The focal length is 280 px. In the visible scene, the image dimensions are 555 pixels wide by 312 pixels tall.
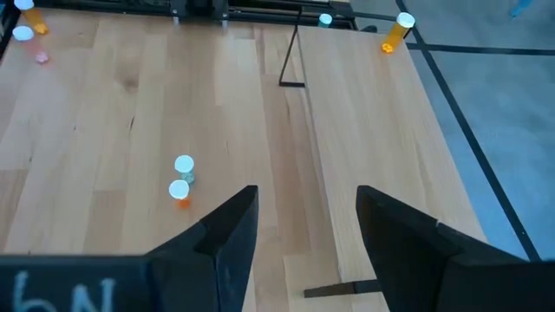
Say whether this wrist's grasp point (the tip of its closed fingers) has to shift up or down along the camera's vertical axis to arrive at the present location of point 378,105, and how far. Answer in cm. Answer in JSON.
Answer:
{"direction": "up", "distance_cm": 9.2}

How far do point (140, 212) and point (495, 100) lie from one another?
247.2 centimetres

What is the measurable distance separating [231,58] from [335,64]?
263 millimetres

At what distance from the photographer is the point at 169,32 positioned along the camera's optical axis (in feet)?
1.999

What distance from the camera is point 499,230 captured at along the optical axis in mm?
1497

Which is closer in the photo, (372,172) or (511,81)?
(372,172)

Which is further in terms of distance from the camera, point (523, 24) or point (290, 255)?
point (523, 24)

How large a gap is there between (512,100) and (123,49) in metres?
2.565

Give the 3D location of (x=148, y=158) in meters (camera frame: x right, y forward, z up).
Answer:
(-0.216, 0.467, -0.007)

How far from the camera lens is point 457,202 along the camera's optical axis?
1.177ft

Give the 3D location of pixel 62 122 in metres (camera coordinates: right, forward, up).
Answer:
(-0.366, 0.468, 0.054)

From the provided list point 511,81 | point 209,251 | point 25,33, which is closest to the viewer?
point 209,251

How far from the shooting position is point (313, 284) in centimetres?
42.0

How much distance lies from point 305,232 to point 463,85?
7.096ft

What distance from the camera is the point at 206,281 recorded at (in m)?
0.062

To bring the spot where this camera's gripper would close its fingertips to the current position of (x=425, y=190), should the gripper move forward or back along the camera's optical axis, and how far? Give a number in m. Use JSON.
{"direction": "forward", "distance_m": 0.250}

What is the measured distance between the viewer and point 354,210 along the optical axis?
329mm

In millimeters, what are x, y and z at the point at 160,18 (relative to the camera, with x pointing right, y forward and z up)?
(-263, 626, 308)

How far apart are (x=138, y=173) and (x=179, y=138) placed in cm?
9.1

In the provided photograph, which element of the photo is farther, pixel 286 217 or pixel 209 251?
pixel 286 217

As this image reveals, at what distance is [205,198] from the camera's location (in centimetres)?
45.2

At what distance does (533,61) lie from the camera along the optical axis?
92.40 inches

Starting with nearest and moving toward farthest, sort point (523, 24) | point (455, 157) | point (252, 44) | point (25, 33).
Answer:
point (25, 33)
point (252, 44)
point (455, 157)
point (523, 24)

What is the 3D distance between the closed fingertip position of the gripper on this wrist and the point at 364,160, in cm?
27.6

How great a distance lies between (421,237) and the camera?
0.214ft

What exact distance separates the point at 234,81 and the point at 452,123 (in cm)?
176.0

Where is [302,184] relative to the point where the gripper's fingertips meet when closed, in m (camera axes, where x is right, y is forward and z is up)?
(0.035, 0.386, -0.035)
